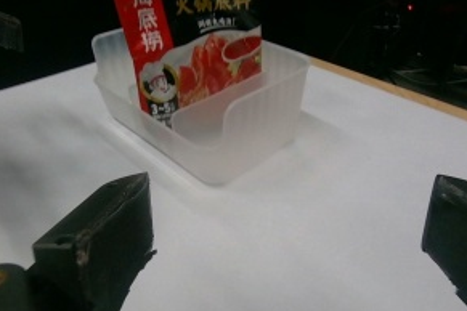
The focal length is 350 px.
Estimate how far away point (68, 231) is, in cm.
6.5
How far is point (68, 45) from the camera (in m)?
0.708
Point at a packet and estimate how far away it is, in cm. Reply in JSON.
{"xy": [190, 24], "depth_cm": 34.1}
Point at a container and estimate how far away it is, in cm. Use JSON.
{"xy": [231, 130], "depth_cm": 29.5}
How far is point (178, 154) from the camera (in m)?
0.343
